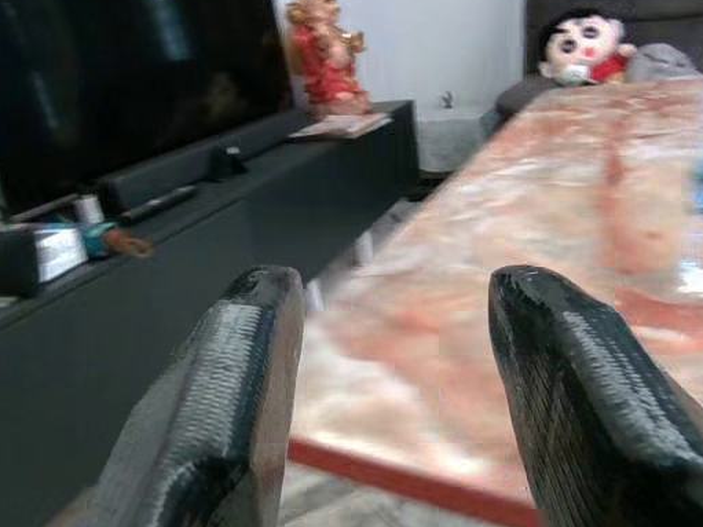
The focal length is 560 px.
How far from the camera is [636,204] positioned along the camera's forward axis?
0.423 metres

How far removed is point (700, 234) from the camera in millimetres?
287

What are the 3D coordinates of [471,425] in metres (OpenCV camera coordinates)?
(0.051, 0.069, 0.237)

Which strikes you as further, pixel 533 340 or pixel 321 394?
pixel 321 394

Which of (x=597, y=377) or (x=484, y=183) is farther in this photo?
(x=484, y=183)

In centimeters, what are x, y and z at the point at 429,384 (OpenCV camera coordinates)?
(3.7, 5.7, 26.6)

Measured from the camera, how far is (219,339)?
0.067m

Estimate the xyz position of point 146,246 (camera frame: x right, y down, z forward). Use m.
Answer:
(-0.351, -0.029, 0.952)

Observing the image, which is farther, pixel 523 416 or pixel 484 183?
pixel 484 183

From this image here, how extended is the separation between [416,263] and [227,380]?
1.100 feet

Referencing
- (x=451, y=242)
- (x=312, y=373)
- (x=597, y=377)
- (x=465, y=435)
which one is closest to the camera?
(x=597, y=377)

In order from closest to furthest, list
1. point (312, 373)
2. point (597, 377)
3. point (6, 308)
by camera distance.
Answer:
1. point (597, 377)
2. point (312, 373)
3. point (6, 308)

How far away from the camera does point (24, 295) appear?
2.748 feet

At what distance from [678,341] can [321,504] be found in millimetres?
969

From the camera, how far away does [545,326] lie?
0.073 meters

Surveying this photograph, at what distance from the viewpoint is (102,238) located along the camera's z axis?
0.925 m

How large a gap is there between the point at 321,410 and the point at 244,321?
7.98 inches

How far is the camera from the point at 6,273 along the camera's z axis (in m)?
0.843

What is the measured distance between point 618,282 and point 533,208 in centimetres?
14.0

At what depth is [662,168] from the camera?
48.8 centimetres

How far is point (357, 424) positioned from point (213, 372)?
198 mm

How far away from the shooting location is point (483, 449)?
224 millimetres

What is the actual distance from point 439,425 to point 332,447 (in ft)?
0.154
